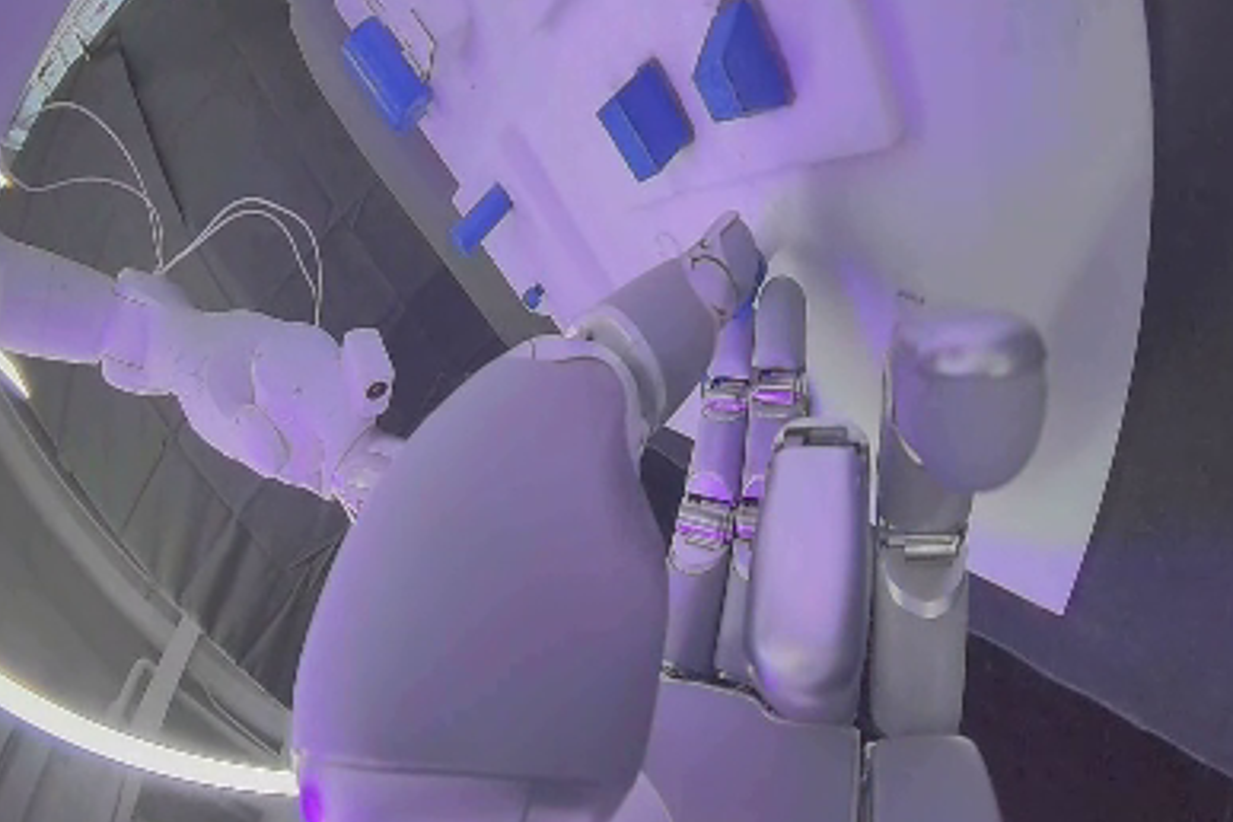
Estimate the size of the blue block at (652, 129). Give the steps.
Real size ~ 2.0 cm
Edge pixels: (625, 84), (670, 157)
Size in the image = sqrt((670 - 625)**2 + (157 - 84)**2) = 86 px
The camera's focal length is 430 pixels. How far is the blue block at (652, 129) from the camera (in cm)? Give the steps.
Depth = focal length * real size / size in the image = 430 * 2.0 / 86 = 10.0 cm
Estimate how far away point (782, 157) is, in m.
0.10
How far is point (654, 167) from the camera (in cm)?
11.0
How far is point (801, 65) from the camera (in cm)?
7.7
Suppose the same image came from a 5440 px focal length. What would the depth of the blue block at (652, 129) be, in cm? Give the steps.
Depth = focal length * real size / size in the image = 5440 * 2.0 / 86 = 126.5 cm
